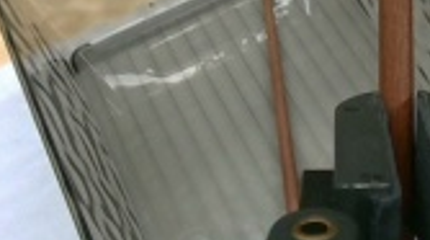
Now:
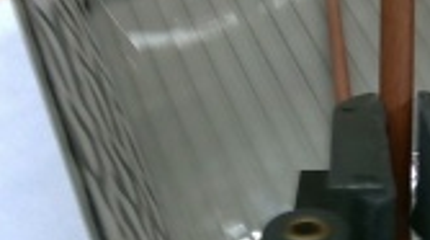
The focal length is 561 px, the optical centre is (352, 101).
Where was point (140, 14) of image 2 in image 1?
[118, 71]
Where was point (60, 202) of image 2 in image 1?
[61, 229]
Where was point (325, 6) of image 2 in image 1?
[269, 56]
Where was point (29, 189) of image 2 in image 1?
[36, 220]
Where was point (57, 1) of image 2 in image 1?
[50, 68]
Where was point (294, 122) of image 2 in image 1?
[246, 153]
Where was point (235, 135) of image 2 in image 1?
[199, 166]
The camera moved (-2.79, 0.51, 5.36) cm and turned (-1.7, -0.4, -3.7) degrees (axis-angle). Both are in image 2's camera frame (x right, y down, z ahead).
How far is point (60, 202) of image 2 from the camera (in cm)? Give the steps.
Same point in image 1: (61, 229)
Lens distortion: small
With the camera's turn undone = (61, 229) rotated by (1.7, 0.4, 3.7) degrees = (61, 192)
Shift in y = 192 - 202 = -10 px
Pixels from centre = 192 - 101 = 91 px
Depth = (focal length * move down - pixels from centre * move ahead) / shift = (561 * 0.51 - 91 * 5.36) / (-10) = (286.11 - 487.76) / (-10) = -201.65 / (-10) = 20.2 cm
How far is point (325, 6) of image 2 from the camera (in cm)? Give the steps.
Same point in image 1: (269, 56)
Lens distortion: small
With the camera's turn undone = (269, 56) rotated by (1.7, 0.4, 3.7) degrees = (276, 34)
Shift in x = 276 - 325 = -49 px
Pixels from centre = 276 - 352 = -76 px
Depth = (focal length * move right - pixels from centre * move ahead) / shift = (561 * (-2.79) - (-76) * 5.36) / (-49) = (-1565.19 - (-407.36)) / (-49) = -1157.83 / (-49) = 23.6 cm
